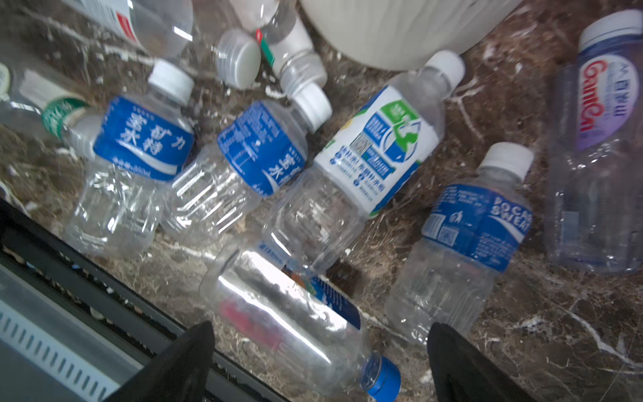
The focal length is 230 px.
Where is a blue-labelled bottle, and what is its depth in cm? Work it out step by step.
Position in the image: (479, 222)
Endpoints: (410, 339), (523, 146)
Size in pixels = √((523 - 410)² + (339 - 146)²) = 224 px
True size ≈ 16.1 cm
Depth = focal length · true size / size in pixels = 230 · 16.1 / 224 = 16.5 cm
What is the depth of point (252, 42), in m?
0.187
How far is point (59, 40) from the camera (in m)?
0.242
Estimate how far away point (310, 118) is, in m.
0.182
